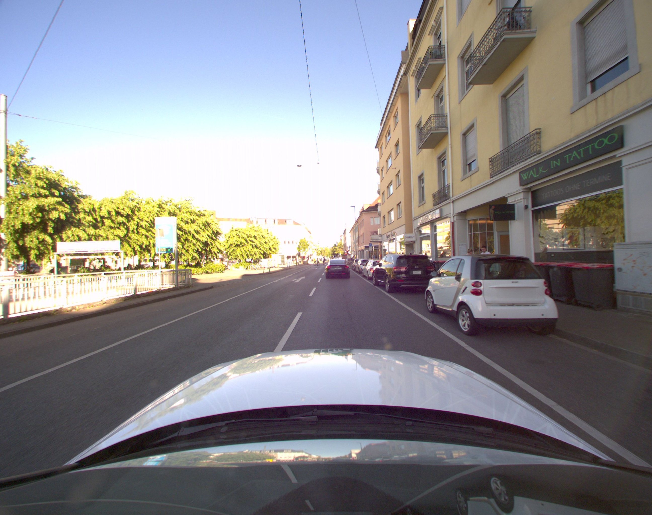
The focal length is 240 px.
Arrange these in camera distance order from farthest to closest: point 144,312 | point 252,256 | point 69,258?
point 252,256
point 69,258
point 144,312

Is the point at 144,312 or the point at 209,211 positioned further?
the point at 209,211

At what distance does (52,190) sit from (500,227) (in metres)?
25.7

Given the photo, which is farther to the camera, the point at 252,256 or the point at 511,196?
the point at 252,256

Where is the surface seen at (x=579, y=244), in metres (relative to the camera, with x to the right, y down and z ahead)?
(8.37, -0.39, 8.19)

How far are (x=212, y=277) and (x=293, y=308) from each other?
61.1ft

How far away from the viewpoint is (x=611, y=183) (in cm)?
614

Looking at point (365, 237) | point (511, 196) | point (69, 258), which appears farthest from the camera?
point (365, 237)

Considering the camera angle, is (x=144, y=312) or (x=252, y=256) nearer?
(x=144, y=312)

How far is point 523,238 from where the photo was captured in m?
8.78

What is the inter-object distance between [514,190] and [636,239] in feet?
13.6

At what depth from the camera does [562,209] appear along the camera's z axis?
10.2 meters

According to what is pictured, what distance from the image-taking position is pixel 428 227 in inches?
705

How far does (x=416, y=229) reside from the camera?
19.9 metres

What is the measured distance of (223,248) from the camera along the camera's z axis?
3009 centimetres

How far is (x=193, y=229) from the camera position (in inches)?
959

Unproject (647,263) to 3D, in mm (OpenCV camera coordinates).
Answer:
(6493, 147, 4999)

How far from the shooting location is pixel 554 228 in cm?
1019

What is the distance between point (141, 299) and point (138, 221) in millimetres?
13674

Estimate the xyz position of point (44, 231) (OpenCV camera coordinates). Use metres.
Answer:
(-17.11, -1.46, 14.60)

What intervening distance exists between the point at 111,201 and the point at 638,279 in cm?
2748

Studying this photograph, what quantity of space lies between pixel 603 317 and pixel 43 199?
79.5 feet

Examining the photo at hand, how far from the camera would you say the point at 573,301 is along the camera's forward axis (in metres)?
6.21
